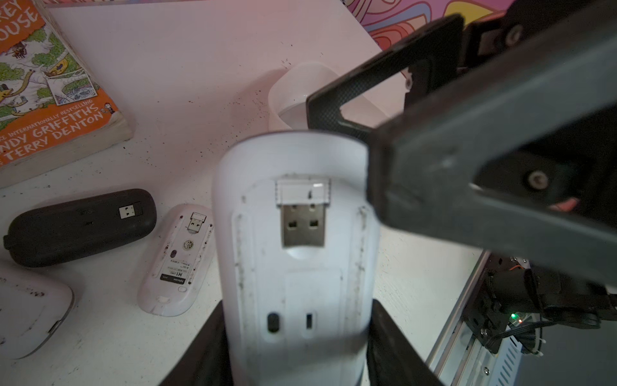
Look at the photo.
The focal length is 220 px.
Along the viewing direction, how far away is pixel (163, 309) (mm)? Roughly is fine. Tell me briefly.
The camera is 212 mm from pixel (163, 309).
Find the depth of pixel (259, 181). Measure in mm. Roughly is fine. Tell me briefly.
It's roughly 63 mm from the lens.
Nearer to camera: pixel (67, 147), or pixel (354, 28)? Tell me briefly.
Pixel (67, 147) sits closer.
